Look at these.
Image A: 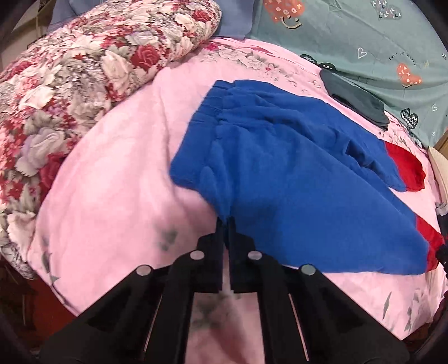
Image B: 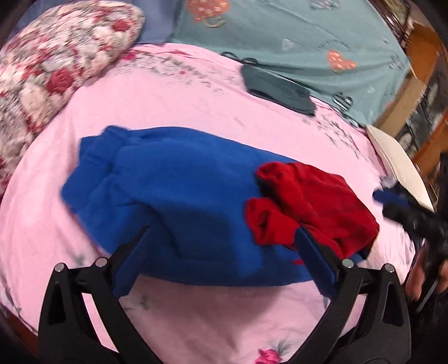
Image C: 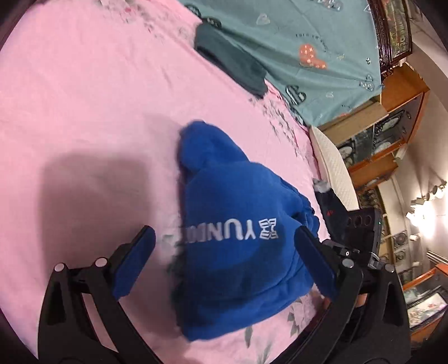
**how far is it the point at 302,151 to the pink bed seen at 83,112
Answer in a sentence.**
The pink bed seen at 83,112 lies at a distance from the point at 302,151 of about 32.3 in.

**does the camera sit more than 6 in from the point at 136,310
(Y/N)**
N

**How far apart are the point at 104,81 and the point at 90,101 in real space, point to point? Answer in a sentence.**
Taking depth into account, the point at 104,81 and the point at 90,101 are 1.3 in apart.

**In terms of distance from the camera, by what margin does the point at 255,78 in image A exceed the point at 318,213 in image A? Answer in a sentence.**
From the viewpoint, the point at 255,78 in image A is farther than the point at 318,213 in image A by approximately 7.7 in.

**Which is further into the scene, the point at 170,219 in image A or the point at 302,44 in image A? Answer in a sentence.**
Given the point at 170,219 in image A and the point at 302,44 in image A, the farther one from the lens is the point at 302,44 in image A.

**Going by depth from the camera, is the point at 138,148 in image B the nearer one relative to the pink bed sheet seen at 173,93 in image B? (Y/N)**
Y

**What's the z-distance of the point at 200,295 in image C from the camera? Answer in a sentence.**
The depth of the point at 200,295 in image C is 3.8 in.

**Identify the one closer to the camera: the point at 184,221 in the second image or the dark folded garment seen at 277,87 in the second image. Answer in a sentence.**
Of the point at 184,221 in the second image and the dark folded garment seen at 277,87 in the second image, the shallower in depth is the point at 184,221 in the second image.

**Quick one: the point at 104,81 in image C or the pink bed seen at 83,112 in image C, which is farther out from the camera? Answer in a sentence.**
Comparing how far the pink bed seen at 83,112 in image C and the point at 104,81 in image C are from the camera, the farther is the point at 104,81 in image C.

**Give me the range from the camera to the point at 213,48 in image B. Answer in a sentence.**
The range from the camera to the point at 213,48 in image B is 20.2 in.

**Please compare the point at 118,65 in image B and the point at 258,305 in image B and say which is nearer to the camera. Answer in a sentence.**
Of the point at 258,305 in image B and the point at 118,65 in image B, the one nearer the lens is the point at 258,305 in image B.

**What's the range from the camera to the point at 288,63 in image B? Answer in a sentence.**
From where the picture was taken, the point at 288,63 in image B is about 20.9 in away.

